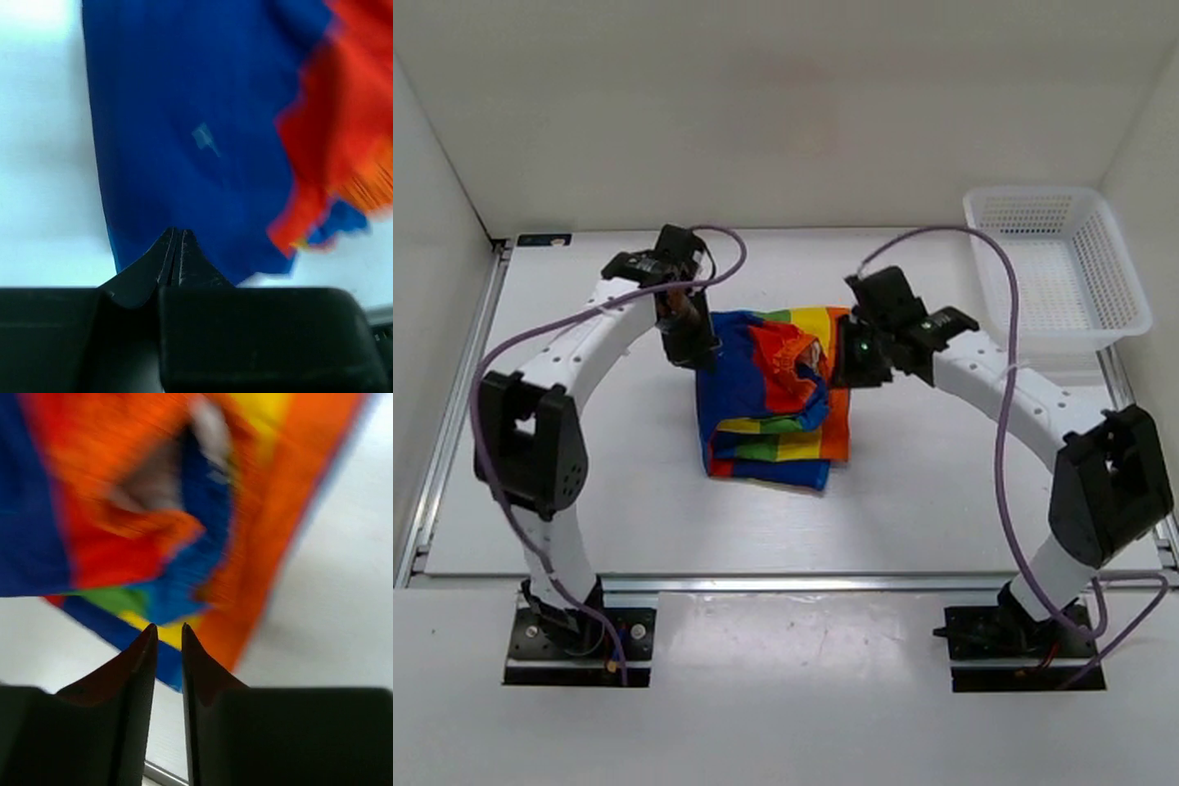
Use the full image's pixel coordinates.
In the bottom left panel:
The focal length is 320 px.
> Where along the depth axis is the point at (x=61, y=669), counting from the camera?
The depth is 36.4 centimeters.
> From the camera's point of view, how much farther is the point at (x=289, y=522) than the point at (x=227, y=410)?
Roughly 4.3 centimeters farther from the camera.
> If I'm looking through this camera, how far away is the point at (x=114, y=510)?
Its depth is about 18.5 centimeters.
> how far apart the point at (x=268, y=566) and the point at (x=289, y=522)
Straight line: 3.5 centimeters.
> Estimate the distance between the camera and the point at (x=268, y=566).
Close to 24.1 centimeters.
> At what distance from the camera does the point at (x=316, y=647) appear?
I'd estimate 26.0 centimeters.
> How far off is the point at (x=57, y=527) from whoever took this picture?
Roughly 23.6 centimeters.
